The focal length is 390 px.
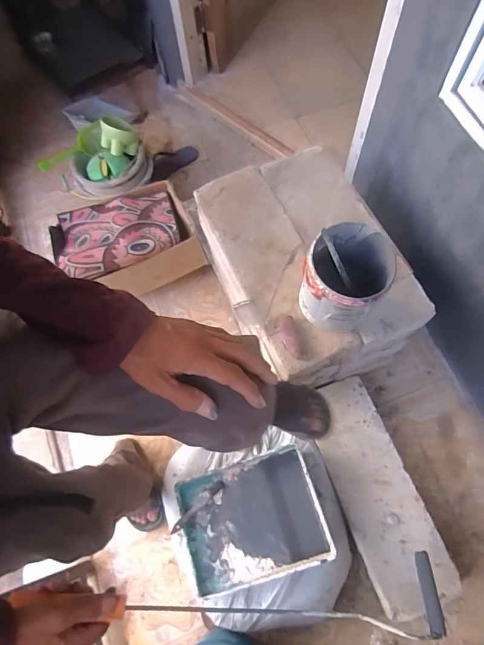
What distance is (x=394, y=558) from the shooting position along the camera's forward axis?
1.01 m

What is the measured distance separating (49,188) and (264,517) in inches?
62.09

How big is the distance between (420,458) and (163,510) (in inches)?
30.96

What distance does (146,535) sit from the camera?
1148mm

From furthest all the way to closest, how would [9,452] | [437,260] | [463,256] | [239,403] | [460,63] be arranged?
[437,260], [463,256], [460,63], [9,452], [239,403]

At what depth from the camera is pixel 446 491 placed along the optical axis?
115.5 centimetres

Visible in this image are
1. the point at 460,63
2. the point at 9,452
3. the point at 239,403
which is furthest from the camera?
the point at 460,63

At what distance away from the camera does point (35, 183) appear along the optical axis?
1738 mm

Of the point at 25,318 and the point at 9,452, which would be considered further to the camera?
the point at 9,452

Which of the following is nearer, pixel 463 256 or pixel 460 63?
pixel 460 63

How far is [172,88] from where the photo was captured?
1896mm

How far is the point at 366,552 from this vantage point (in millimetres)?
1034

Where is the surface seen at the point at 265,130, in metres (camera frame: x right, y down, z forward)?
(0.102, -0.816, 1.674)

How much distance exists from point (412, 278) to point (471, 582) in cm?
85.5

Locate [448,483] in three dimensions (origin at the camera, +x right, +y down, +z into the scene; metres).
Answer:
(0.612, 0.477, 1.163)

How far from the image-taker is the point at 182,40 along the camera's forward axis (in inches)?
66.54

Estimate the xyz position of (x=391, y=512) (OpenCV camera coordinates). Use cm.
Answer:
(39.9, 50.7, 105.1)

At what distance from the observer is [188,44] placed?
1708 millimetres

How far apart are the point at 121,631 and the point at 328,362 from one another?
36.46 inches

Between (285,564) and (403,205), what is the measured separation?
1.10m

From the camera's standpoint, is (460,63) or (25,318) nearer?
(25,318)

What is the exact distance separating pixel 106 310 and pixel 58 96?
1.97 m

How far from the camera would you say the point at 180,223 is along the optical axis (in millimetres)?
1330
